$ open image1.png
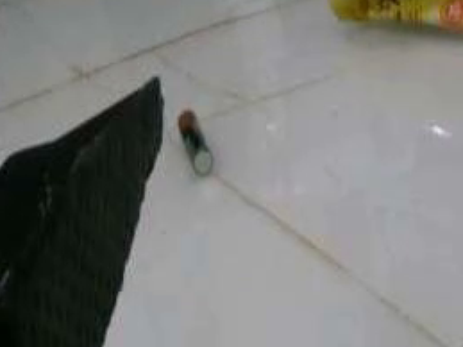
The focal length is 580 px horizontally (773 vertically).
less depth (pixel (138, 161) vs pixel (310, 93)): Pixel (138, 161)
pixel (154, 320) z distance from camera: 0.22 m
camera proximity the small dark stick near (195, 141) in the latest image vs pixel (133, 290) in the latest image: Pixel (133, 290) in the latest image
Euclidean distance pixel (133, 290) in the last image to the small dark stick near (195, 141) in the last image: 0.07 m
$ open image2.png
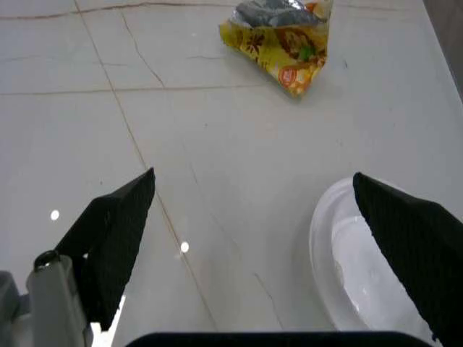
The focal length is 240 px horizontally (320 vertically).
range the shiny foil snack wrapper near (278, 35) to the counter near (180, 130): 0.12 m
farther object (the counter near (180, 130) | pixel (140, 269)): The counter near (180, 130)
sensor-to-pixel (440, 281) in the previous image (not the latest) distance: 0.18 m
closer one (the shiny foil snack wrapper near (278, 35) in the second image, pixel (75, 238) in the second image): Pixel (75, 238) in the second image
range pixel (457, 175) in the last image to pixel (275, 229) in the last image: 0.16 m
